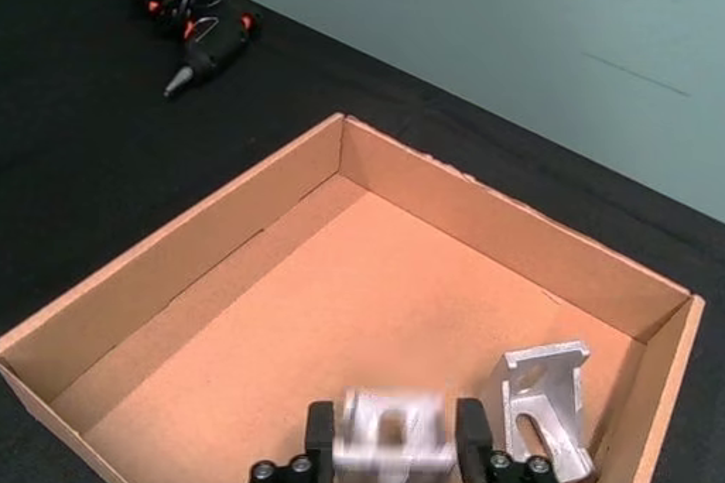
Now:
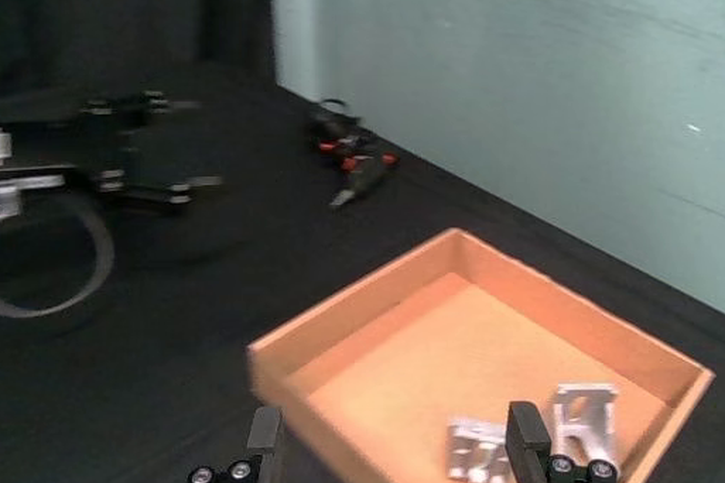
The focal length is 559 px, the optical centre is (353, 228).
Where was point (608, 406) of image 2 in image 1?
[575, 371]
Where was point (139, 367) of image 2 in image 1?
out of view
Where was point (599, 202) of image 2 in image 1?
[512, 74]
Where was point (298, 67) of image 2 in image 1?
out of view
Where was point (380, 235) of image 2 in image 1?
[238, 129]
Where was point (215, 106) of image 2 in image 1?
out of view
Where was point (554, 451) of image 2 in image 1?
[502, 447]
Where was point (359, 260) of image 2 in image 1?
[206, 169]
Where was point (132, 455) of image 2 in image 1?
out of view
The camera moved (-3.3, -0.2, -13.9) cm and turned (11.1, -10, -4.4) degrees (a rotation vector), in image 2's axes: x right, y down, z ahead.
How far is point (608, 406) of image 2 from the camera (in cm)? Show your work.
Same point in image 1: (575, 371)
Lens distortion: small
Corrected for the turn = (575, 371) rotated by (-11.1, 10, 4.4) degrees = (703, 539)
Disparity in y = 539 - 406 = 133 px
Pixels from centre = 539 - 228 = 311 px
Depth = (focal length * move down - pixels from centre * move ahead) / disparity = (559 * (-0.2) - 311 * (-13.9)) / 133 = (-111.8 - (-4322.9)) / 133 = 4211.1 / 133 = 31.7 cm
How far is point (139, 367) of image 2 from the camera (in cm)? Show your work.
Same point in image 1: out of view, so can't triangulate
Estimated depth ~ 36.0 cm
